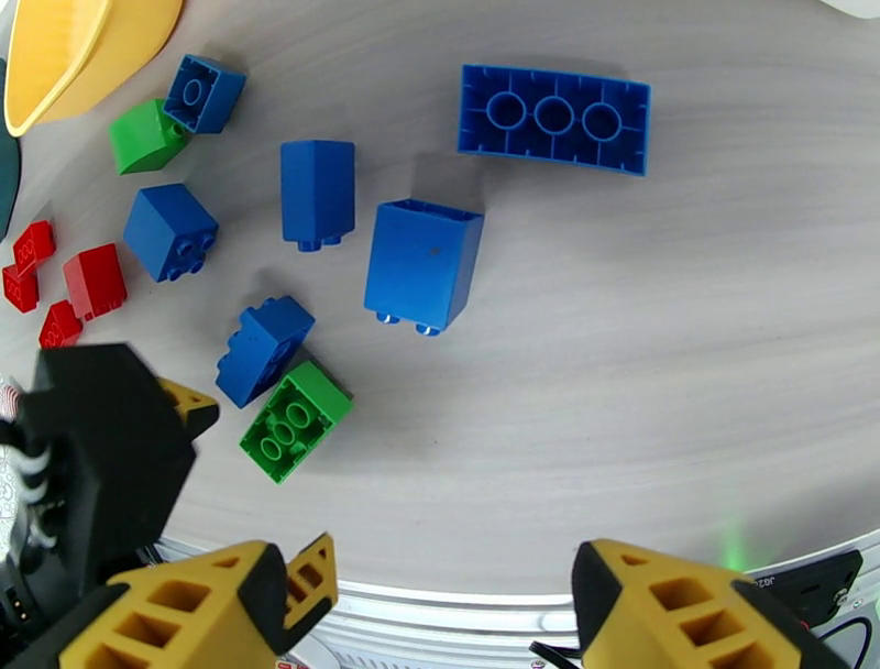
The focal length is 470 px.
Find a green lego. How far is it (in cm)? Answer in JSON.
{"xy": [307, 405], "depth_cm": 20.6}
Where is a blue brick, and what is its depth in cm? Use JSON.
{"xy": [536, 114], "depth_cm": 13.3}
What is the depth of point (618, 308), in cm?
16.8
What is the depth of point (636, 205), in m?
0.15
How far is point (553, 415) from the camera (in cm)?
19.1
